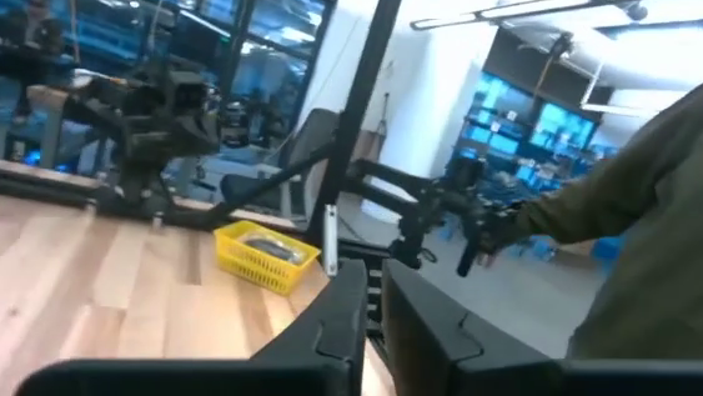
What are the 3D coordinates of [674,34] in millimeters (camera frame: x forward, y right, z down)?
(3659, 2868, -1450)

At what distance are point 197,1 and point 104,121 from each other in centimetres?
318.0

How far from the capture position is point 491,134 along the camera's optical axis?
4.71 m

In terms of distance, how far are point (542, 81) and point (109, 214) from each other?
4.95 metres

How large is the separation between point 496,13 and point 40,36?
11.724 feet

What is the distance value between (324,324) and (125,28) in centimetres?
406.2

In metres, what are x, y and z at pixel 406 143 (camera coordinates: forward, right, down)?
(4.235, 0.567, -0.568)

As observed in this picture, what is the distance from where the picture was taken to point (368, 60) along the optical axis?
75.0 cm

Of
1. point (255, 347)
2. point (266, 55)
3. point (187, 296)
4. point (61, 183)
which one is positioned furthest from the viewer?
point (266, 55)

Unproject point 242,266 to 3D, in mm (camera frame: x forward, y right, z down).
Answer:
(662, -180, 114)

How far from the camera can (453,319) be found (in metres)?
0.07

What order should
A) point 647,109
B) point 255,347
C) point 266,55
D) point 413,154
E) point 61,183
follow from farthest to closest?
point 647,109 > point 413,154 > point 266,55 > point 61,183 > point 255,347

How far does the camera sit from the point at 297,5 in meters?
3.80

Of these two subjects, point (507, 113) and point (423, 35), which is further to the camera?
point (507, 113)

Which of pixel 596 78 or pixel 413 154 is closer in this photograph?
pixel 413 154

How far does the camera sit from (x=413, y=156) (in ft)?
13.85

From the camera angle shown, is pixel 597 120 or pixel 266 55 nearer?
pixel 266 55

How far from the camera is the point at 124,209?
746 millimetres

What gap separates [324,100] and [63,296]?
145.09 inches

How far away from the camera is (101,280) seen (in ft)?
1.78

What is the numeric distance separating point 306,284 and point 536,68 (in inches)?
188.12

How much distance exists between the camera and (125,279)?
1.859 ft

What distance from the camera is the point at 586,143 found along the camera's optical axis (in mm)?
4910
